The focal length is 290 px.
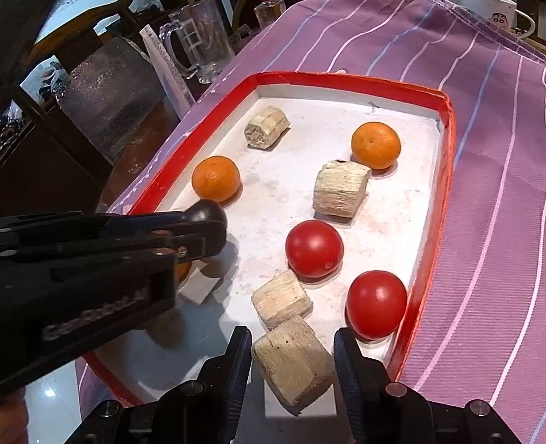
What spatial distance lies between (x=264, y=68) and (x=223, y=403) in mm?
352

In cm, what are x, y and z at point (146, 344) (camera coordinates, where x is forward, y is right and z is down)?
(16.2, -8.4, 7.7)

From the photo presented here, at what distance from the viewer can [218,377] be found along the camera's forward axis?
7.7 cm

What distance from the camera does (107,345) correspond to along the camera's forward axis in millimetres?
168

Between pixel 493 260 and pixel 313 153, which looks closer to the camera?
pixel 493 260

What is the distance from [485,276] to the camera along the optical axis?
0.130 metres

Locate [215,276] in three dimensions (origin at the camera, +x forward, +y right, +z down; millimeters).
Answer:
(178, -36, 34)

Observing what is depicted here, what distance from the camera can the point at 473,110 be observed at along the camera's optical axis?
0.688 ft

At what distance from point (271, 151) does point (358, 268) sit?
125mm

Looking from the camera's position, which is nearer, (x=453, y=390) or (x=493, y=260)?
(x=453, y=390)

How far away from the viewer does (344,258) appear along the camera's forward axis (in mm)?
162

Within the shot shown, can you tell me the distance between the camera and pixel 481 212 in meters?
0.153

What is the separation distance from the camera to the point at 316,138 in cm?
22.9

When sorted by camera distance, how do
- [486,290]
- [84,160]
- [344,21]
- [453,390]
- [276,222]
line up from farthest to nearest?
[84,160] → [344,21] → [276,222] → [486,290] → [453,390]

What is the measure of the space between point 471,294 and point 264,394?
0.126 metres

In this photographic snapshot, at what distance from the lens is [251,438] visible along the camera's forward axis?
0.380 feet

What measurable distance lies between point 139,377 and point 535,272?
0.261 meters

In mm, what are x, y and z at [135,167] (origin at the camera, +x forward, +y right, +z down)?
(360, -190, -80)

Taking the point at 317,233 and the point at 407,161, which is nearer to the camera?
the point at 317,233

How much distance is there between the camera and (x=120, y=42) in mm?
518

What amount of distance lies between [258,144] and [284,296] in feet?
0.465

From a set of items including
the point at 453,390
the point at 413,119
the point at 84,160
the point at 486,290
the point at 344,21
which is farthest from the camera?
the point at 84,160

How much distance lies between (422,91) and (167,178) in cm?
22.5
